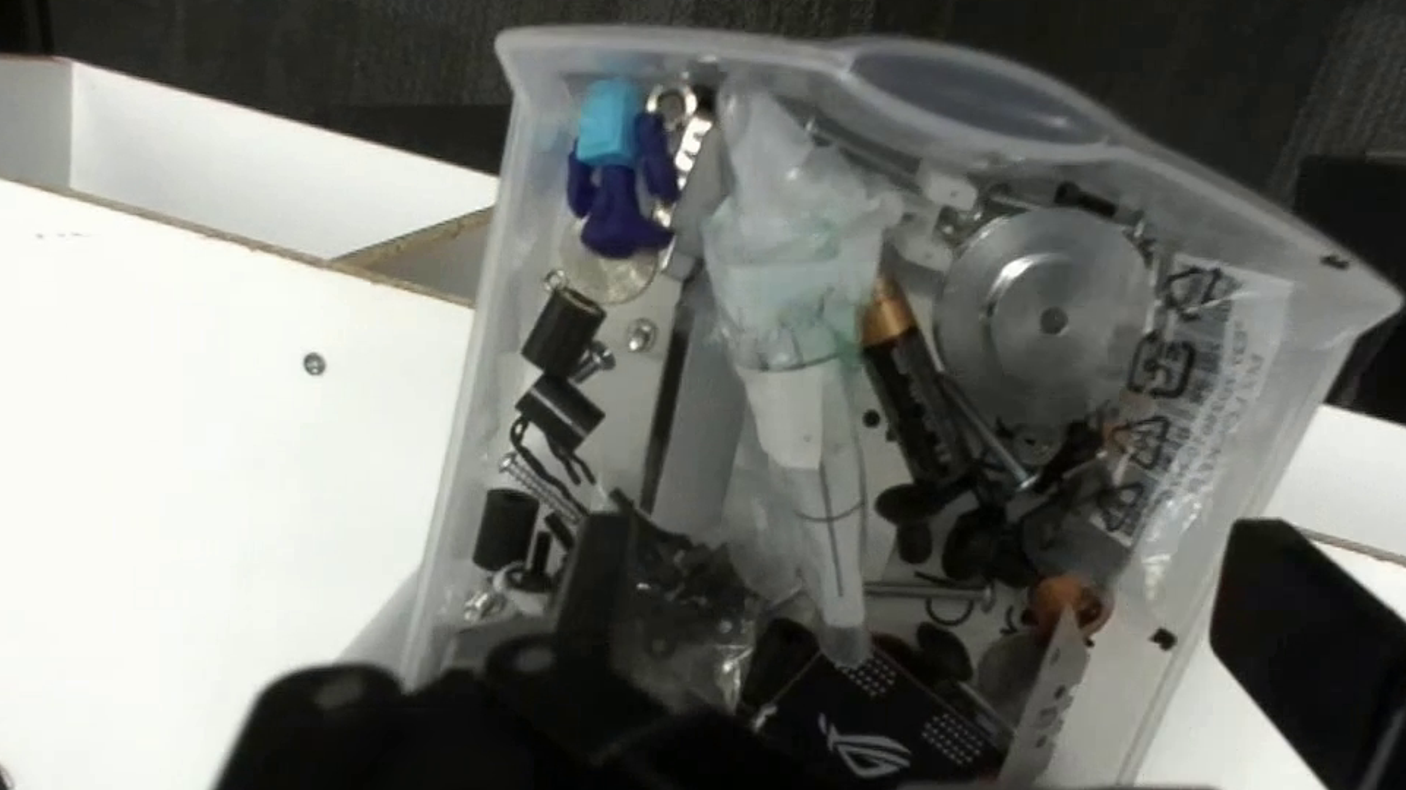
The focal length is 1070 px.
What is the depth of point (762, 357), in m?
0.213
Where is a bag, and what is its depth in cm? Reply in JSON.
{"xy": [803, 253], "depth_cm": 20.9}
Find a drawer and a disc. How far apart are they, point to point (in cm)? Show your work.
Drawer: at (694, 50), depth: about 18.5 cm
Disc: at (1030, 277), depth: about 21.7 cm
Difference in the image plane: about 7.5 cm
Depth difference = 21.7 - 18.5 = 3.2 cm
Distance = sqrt(difference in the image plane^2 + depth difference^2) = sqrt(7.5^2 + 3.2^2) = 8.2 cm
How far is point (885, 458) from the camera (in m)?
0.238
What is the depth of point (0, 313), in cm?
37.1
